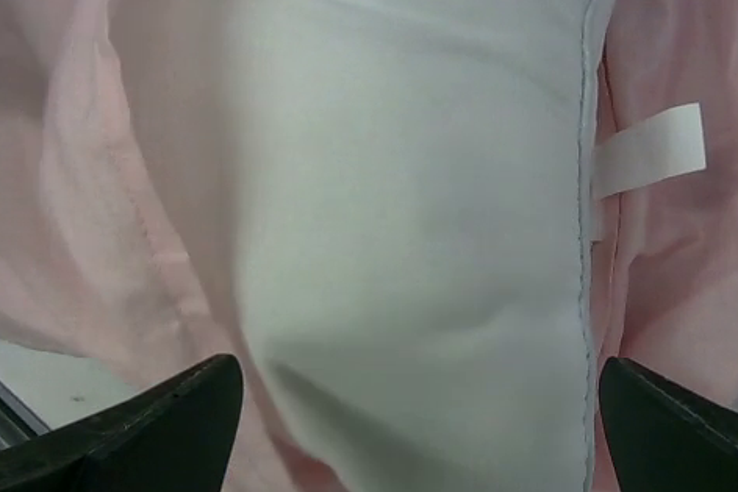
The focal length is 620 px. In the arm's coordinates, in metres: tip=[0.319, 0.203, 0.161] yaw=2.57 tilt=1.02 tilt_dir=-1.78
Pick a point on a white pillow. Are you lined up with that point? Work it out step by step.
White pillow: pixel (369, 78)
Where the gripper would land if it went straight down: (581, 349)
Error right in the picture ~ -0.011 m
Error up in the picture ~ 0.073 m
Picture right, in the arm's axes = (cos(yaw), sin(yaw)) = (cos(2.57), sin(2.57)) = (-0.841, 0.541)
Picture up, in the arm's axes = (-sin(yaw), cos(yaw)) = (-0.541, -0.841)
Move = error right * picture right + error up * picture up = -0.011 * (-0.841, 0.541) + 0.073 * (-0.541, -0.841) = (-0.030, -0.067) m
New position = tip + move = (0.319, 0.203) + (-0.030, -0.067) = (0.289, 0.136) m
Length of the move = sqrt((-0.030)**2 + (-0.067)**2) = 0.073 m
Lined up (within 0.02 m)? 0.073 >= 0.02, so no
